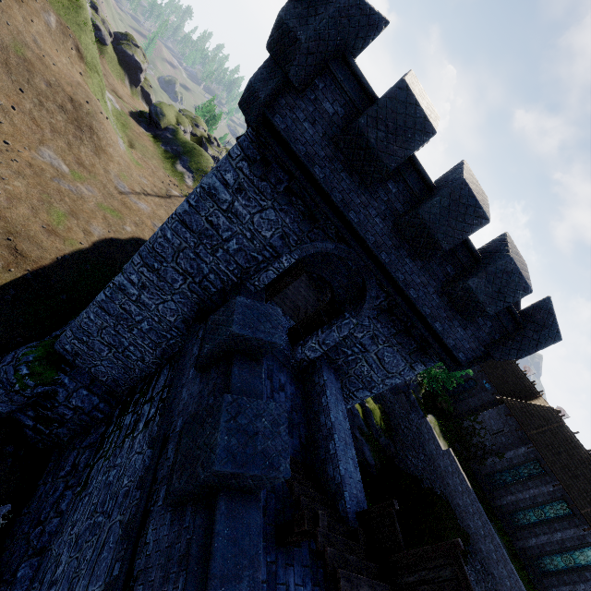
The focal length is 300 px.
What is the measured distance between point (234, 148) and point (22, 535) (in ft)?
48.6

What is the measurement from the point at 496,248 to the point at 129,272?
11455 millimetres

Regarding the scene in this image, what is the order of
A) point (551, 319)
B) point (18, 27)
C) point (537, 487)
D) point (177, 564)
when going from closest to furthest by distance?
1. point (177, 564)
2. point (551, 319)
3. point (18, 27)
4. point (537, 487)

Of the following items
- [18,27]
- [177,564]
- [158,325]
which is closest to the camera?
[177,564]

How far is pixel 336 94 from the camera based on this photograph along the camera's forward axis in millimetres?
6801

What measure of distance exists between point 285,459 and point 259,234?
6.18m

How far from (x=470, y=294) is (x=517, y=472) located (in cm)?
2908

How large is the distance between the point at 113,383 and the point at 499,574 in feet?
99.4

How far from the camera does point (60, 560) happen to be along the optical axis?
8.41m

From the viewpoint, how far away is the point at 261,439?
529cm

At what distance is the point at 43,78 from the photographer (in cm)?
2214

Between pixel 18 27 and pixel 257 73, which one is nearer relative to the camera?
pixel 257 73

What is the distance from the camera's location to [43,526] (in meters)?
9.99

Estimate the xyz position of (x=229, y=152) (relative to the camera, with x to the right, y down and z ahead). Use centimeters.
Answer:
(-184, -397, 822)

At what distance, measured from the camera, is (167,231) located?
931 centimetres

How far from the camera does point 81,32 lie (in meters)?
27.9

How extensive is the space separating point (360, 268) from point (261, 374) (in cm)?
434

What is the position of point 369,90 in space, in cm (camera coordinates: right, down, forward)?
(169, -467, 671)

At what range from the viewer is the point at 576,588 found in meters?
22.3

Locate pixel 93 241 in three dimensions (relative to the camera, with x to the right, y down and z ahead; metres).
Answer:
(-13.24, -3.54, 19.39)

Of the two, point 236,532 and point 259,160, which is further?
point 259,160

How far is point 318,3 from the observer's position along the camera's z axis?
5902 millimetres
